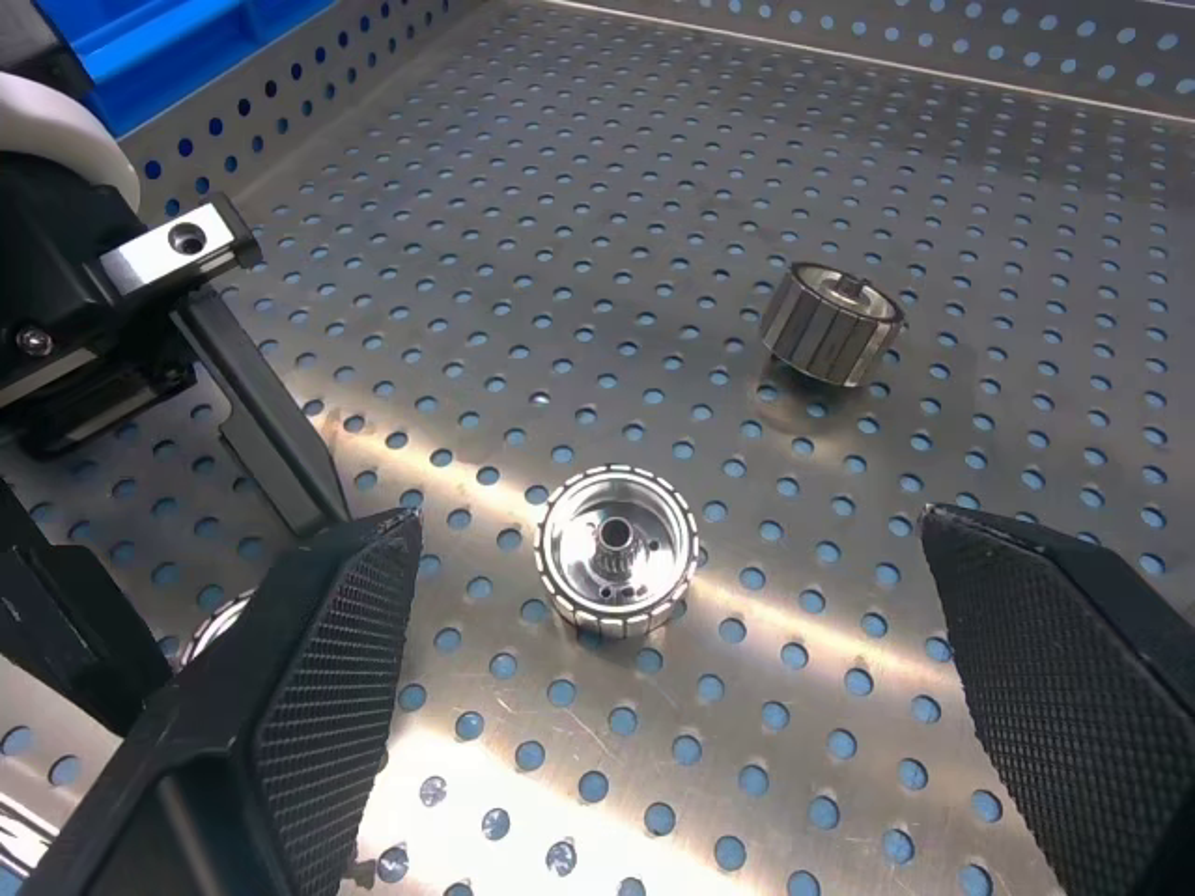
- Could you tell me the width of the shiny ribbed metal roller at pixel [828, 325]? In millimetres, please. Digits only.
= 44
